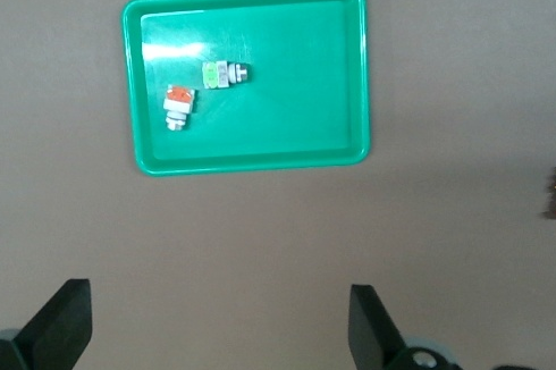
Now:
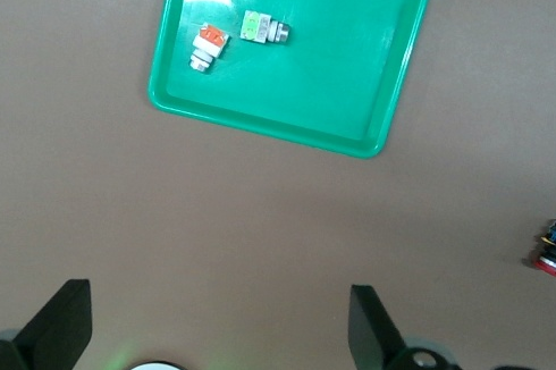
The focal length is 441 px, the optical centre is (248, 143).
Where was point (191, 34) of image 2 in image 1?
[160, 99]
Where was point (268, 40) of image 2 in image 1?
[231, 83]
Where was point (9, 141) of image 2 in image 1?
[27, 245]
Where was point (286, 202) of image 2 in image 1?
[297, 226]
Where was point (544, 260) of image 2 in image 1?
out of view
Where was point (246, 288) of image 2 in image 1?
[286, 319]
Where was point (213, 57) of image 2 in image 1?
[186, 113]
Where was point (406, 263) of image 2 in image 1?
[431, 251]
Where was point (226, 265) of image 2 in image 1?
[259, 302]
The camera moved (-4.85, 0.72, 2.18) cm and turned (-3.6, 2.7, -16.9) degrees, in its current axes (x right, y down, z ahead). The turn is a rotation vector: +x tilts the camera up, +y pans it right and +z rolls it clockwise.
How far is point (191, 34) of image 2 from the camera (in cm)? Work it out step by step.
Same point in image 1: (160, 99)
Lens distortion: small
Without the rotation = (160, 99) rotated by (3.6, -2.7, 16.9) degrees = (159, 43)
Parallax in x = 159 - 191 = -32 px
Pixels from centre = 159 - 248 = -89 px
Depth = (focal length * move right - pixels from centre * move ahead) / parallax = (441 * (-4.85) - (-89) * 2.18) / (-32) = (-2138.85 - (-194.02)) / (-32) = -1944.83 / (-32) = 60.8 cm
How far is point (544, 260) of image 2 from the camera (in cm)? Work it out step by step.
Same point in image 1: out of view, so can't triangulate
Depth ≈ 64.4 cm
